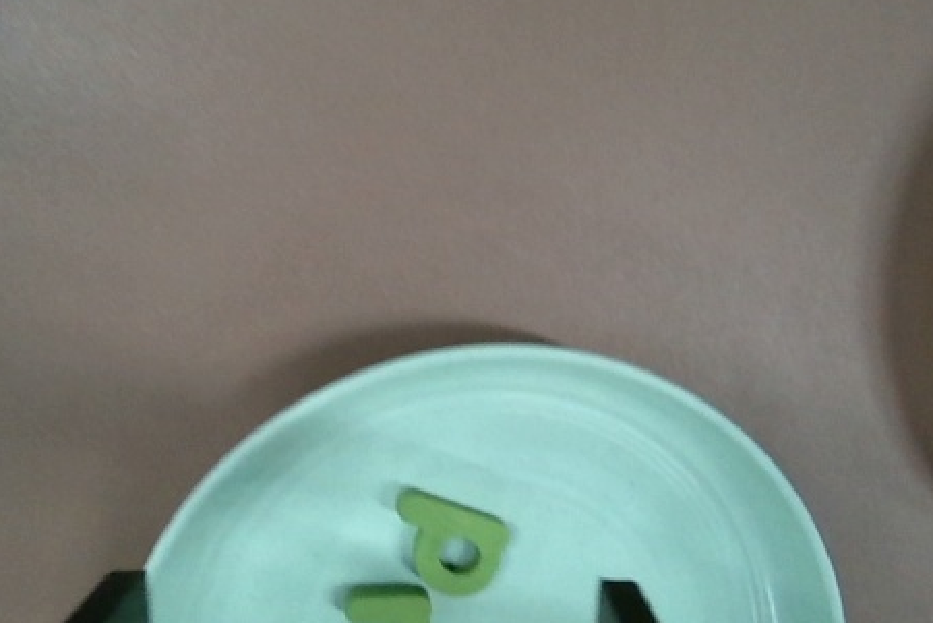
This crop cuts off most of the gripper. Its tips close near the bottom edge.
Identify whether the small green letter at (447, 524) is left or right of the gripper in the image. right
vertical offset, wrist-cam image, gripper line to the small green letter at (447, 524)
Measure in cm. up by 0.1
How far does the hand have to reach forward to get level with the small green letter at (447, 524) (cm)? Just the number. 5.5
